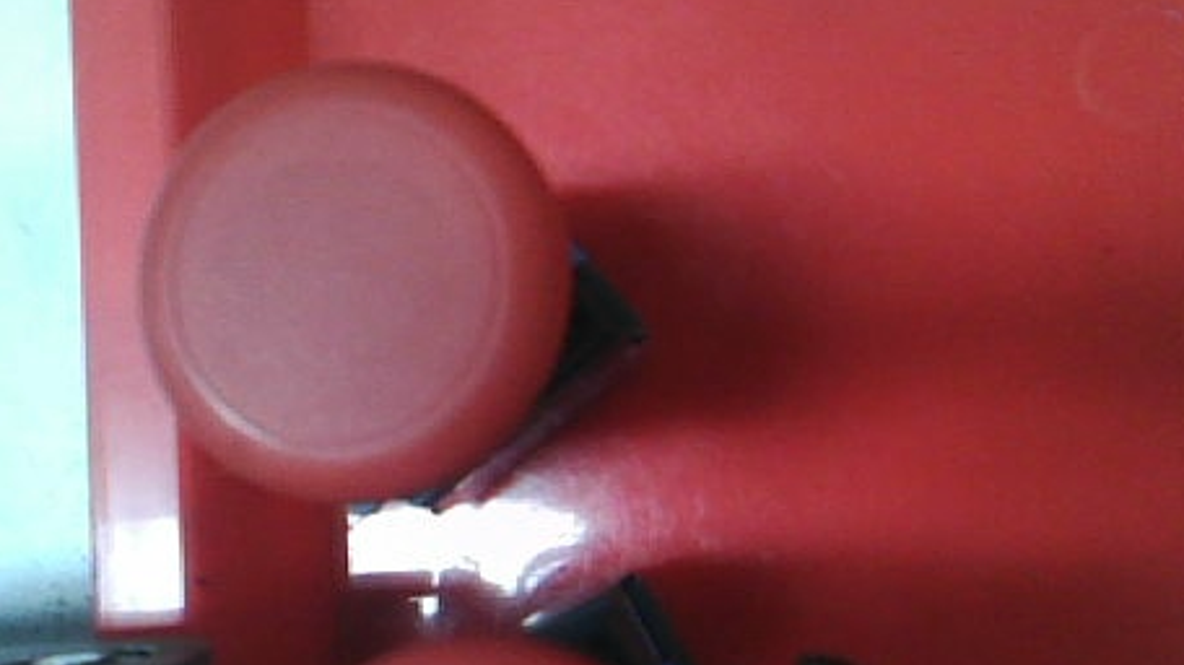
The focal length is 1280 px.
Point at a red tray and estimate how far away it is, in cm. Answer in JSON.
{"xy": [930, 123], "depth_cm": 17.6}
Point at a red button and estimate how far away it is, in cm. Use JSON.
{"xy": [359, 253], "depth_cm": 11.0}
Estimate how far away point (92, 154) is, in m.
0.16
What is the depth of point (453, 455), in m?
0.11
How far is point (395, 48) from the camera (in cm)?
18.9
